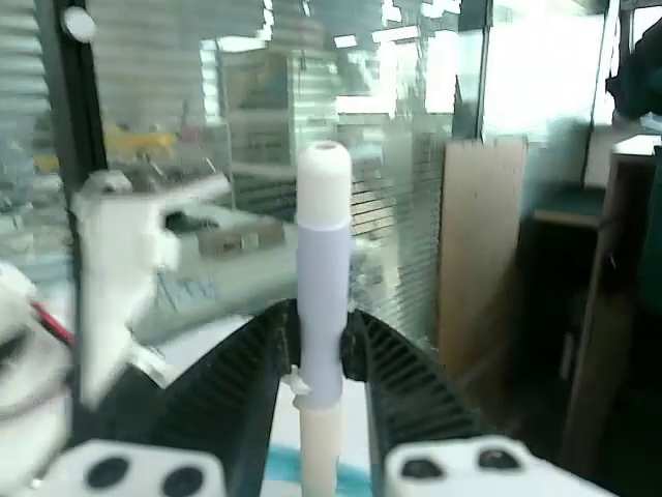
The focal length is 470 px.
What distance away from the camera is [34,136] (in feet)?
1.861

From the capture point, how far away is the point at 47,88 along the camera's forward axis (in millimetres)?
562

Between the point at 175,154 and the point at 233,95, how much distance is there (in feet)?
0.456

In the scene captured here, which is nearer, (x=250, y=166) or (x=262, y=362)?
(x=262, y=362)

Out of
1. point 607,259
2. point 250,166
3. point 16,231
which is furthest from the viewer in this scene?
point 607,259

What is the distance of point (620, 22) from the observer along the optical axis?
1854mm

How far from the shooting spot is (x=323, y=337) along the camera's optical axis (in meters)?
0.129

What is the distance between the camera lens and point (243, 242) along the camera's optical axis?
2.719 ft

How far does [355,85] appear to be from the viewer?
93.9 cm

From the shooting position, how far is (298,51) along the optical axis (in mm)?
827

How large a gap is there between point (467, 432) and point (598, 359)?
1.347 meters

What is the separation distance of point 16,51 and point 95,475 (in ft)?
2.073

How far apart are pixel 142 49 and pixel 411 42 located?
0.609 metres

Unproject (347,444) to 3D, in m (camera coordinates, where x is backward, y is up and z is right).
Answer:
(-0.474, -0.198, 0.006)

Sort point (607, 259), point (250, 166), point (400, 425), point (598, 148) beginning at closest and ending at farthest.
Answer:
point (400, 425) < point (250, 166) < point (607, 259) < point (598, 148)

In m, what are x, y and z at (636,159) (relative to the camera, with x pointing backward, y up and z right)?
(-1.077, 0.205, 0.681)

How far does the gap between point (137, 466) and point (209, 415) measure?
1.8 cm

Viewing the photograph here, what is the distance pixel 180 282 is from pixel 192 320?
0.068 metres

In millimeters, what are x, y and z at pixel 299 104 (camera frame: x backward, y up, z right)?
(-853, 264, -75)

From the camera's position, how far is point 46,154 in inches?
22.86

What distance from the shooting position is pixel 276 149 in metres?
0.837

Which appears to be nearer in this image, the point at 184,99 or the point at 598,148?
the point at 184,99

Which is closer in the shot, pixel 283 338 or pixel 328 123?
pixel 283 338
